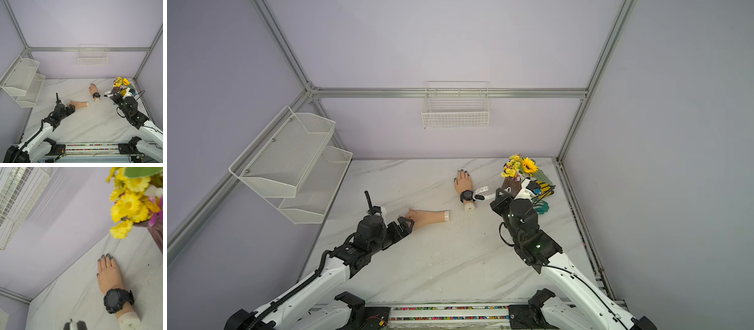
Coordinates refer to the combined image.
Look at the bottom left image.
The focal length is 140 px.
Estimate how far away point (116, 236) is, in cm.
18.5
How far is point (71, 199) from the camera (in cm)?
51.5
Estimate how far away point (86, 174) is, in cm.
46.4
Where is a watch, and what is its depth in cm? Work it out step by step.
Position in the image: (117, 300)
Edge pixels: (104, 305), (131, 292)
Size in pixels = √((131 - 104)² + (305 - 292)²) = 30 px
True size ≈ 7.7 cm
Distance from the camera = focal length × true size / size in pixels = 140 × 7.7 / 30 = 35.9 cm
